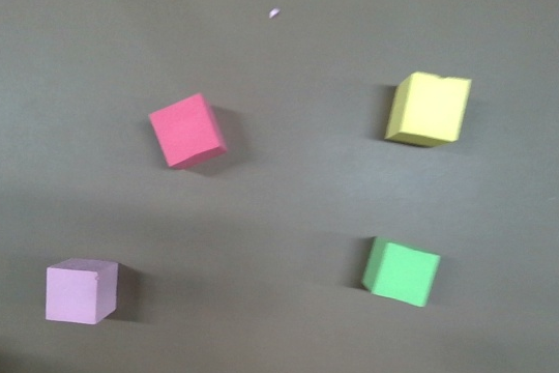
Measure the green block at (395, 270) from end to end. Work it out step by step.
Physical size ≈ 7.3 cm
Opposite edges: (368, 262), (431, 282)
Apparent size = √((431 - 368)² + (282 - 262)²) = 66 px
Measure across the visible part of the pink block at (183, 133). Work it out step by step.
Physical size ≈ 6.3 cm
Opposite edges: (160, 143), (215, 121)
Apparent size = √((215 - 160)² + (143 - 121)²) = 59 px
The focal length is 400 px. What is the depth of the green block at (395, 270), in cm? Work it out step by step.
Depth = focal length × physical size / apparent size = 400 × 7.3 / 66 = 44.2 cm
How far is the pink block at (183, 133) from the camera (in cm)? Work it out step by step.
Depth = focal length × physical size / apparent size = 400 × 6.3 / 59 = 42.7 cm
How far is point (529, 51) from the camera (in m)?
0.451
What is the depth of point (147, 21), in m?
0.466
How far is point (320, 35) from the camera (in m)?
0.460
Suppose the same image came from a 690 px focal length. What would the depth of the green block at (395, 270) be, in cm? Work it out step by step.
Depth = focal length × physical size / apparent size = 690 × 7.3 / 66 = 76.3 cm
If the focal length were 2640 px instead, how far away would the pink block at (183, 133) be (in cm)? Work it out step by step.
Depth = focal length × physical size / apparent size = 2640 × 6.3 / 59 = 281.9 cm
